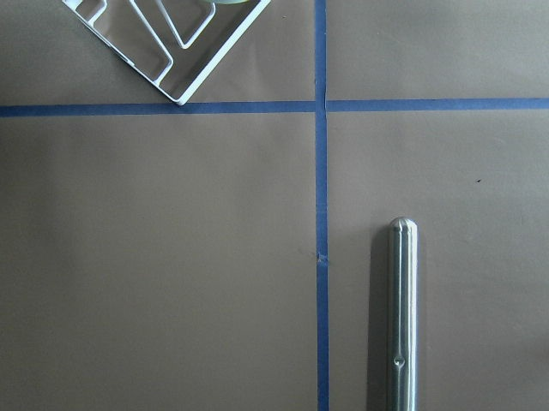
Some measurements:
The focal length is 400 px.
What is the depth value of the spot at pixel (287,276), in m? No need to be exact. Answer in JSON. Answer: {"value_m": 0.35}
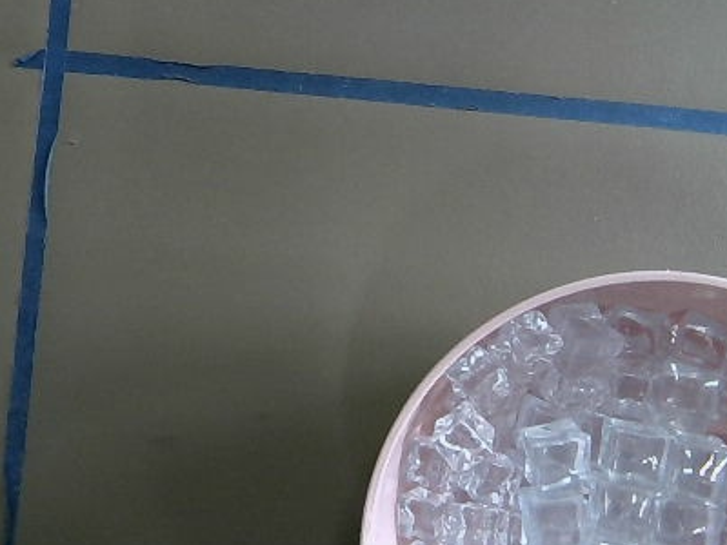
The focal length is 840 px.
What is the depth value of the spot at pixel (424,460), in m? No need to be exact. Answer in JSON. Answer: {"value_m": 0.34}
